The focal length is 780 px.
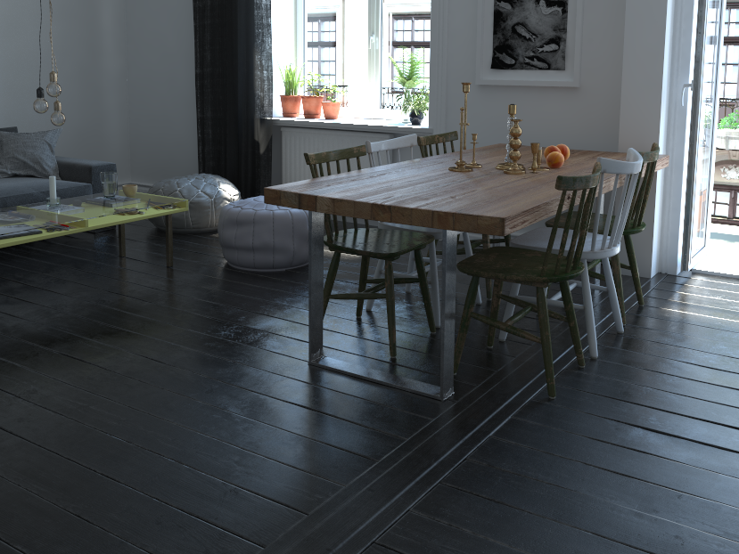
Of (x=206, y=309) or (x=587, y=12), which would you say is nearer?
(x=206, y=309)

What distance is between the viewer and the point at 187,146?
663 cm

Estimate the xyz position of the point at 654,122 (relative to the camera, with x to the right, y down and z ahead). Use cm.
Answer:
(159, -86, 429)

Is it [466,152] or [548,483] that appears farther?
[466,152]

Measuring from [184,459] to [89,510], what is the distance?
0.34 meters

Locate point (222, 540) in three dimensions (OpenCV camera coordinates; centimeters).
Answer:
(-37, 66, 210)

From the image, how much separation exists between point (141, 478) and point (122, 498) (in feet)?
0.35

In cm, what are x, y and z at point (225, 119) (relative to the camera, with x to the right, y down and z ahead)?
(-115, -125, 614)

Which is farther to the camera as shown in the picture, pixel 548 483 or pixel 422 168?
pixel 422 168

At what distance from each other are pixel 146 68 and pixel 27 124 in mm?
1128

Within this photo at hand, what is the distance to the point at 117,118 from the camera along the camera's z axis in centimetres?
687

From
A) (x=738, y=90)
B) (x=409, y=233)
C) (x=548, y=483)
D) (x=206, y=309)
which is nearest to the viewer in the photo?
(x=548, y=483)

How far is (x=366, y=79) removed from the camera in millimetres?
6062

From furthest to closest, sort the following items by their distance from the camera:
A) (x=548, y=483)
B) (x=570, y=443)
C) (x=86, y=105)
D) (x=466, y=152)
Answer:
1. (x=86, y=105)
2. (x=466, y=152)
3. (x=570, y=443)
4. (x=548, y=483)

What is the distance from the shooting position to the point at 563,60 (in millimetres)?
4673

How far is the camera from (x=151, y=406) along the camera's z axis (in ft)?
9.32

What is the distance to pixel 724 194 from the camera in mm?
12212

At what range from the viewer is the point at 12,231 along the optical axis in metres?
9.99

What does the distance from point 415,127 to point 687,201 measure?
1.84 m

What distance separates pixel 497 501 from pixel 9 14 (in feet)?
17.8

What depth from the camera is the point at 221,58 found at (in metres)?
6.02

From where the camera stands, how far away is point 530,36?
4.76 metres

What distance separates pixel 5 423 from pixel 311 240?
1229 mm
